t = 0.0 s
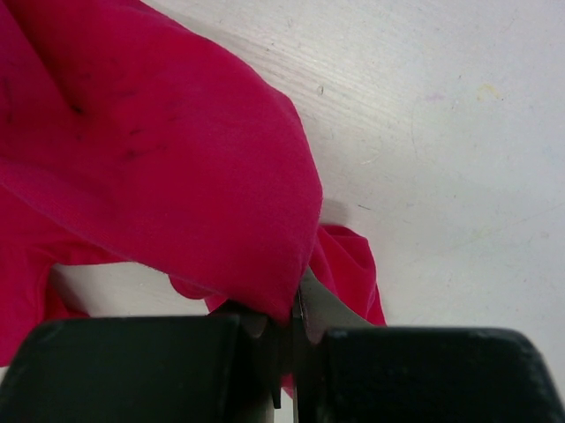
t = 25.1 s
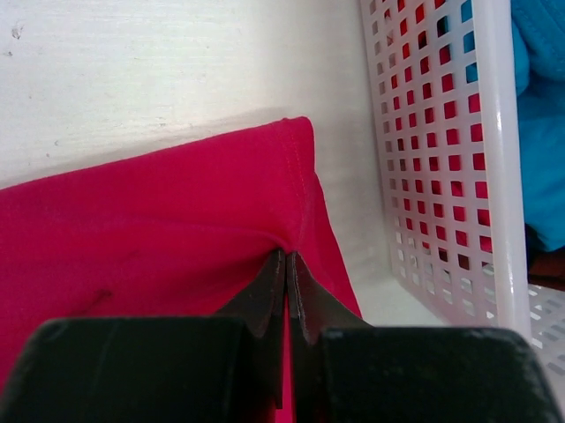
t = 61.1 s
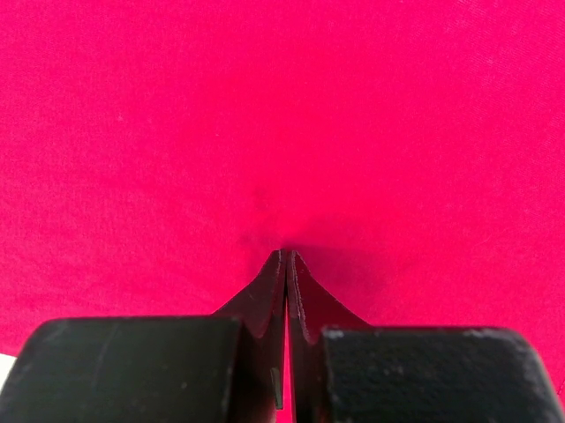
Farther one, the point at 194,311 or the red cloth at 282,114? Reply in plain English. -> I'd go with the point at 194,311.
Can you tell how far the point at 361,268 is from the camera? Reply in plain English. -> I'd estimate 153 mm.
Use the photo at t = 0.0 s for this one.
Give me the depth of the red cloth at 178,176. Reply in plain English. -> 148 mm, roughly.
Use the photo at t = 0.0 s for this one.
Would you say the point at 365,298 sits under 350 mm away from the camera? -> Yes
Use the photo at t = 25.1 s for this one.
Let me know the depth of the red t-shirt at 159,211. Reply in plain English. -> Depth: 153 mm.
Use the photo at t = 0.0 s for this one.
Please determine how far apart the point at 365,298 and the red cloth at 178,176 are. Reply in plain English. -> Looks like 143 mm.
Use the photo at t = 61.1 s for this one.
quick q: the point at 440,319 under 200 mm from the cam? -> Yes
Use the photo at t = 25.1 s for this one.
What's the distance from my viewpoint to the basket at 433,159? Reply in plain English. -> About 154 mm from the camera.
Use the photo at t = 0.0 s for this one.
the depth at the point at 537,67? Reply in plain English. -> 224 mm.
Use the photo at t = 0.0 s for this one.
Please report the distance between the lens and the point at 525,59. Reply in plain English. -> Approximately 222 mm.
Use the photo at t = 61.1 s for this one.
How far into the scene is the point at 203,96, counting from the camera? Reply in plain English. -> I'd estimate 135 mm.
